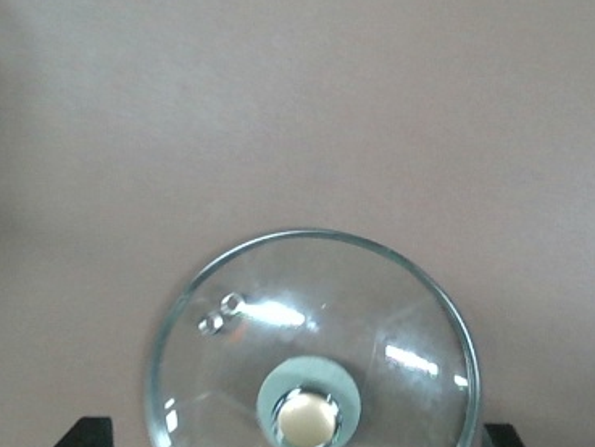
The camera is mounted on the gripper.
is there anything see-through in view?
yes, there is

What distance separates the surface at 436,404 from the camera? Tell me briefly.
Seen from the camera, the surface at 436,404 lies at a depth of 17.6 in.

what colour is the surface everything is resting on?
brownish beige

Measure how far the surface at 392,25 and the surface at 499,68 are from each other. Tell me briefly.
The surface at 499,68 lies at a distance from the surface at 392,25 of about 3.3 in.

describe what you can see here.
a round clear glass lid lies on a plain brownish surface, partly cut off at the bottom of the view. it has a pale green ring around a shiny knob in the middle, and bright light reflects off the glass. two dark gripper tips poke in at the bottom on either side of it.

